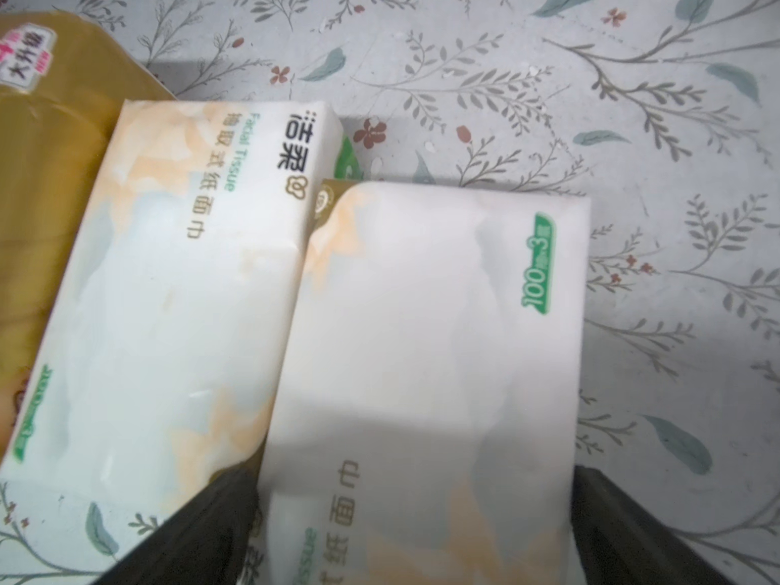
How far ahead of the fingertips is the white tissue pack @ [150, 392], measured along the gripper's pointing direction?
1.7 cm

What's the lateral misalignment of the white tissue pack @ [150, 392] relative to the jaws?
Left by 8.0 cm

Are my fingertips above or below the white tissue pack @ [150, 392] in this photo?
Below

